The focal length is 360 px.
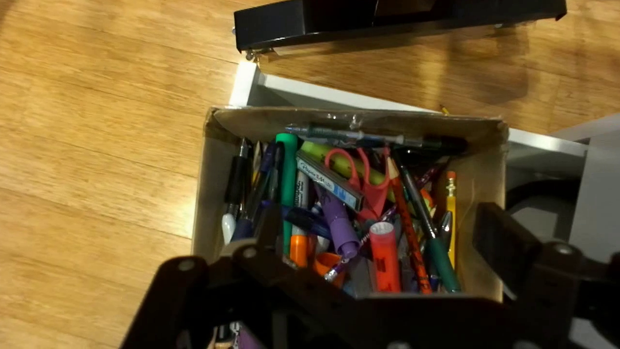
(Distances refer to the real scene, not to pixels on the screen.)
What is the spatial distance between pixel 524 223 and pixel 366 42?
0.526 metres

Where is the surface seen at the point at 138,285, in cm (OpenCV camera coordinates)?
(-39.7, 24.8, 81.1)

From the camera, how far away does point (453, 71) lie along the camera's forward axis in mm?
783

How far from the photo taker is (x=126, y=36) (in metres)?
0.843

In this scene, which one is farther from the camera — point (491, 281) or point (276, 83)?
point (276, 83)

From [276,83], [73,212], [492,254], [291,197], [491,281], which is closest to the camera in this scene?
[492,254]

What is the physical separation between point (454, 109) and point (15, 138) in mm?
1016

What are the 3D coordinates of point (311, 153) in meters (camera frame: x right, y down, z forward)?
(-0.001, -0.019, 0.288)

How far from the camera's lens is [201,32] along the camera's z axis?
2.736 ft

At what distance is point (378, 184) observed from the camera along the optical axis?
0.938ft

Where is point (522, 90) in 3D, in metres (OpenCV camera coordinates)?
(0.453, -0.187, 0.768)

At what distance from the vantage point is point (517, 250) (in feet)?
0.420

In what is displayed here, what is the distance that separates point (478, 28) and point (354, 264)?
724 millimetres

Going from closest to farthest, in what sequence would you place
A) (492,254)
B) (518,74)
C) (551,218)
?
(492,254) < (551,218) < (518,74)

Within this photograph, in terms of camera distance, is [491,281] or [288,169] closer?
[491,281]

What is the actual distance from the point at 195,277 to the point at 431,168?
239mm

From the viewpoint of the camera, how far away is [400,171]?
0.280 meters

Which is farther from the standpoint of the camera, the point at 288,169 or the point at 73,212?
the point at 73,212

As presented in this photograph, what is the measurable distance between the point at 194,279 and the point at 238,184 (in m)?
0.183

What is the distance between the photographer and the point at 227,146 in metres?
0.276

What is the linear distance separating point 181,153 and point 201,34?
28.4 cm

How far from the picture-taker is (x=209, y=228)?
0.842ft

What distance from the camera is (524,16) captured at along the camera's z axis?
0.673 m
